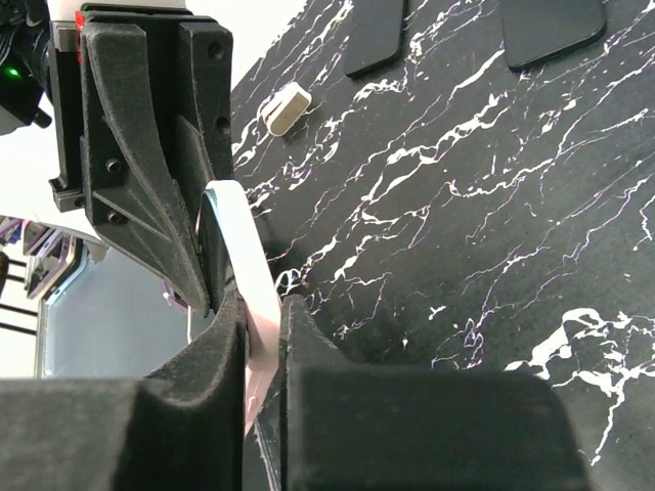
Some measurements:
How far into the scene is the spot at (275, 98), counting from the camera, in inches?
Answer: 21.9 in
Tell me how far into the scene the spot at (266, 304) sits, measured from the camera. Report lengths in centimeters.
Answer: 13.8 cm
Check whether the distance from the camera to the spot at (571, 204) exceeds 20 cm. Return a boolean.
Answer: true
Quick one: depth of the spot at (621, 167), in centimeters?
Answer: 30.9 cm
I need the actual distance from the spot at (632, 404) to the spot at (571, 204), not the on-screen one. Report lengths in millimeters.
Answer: 132 mm
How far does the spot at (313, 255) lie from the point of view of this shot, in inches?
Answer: 18.0 in
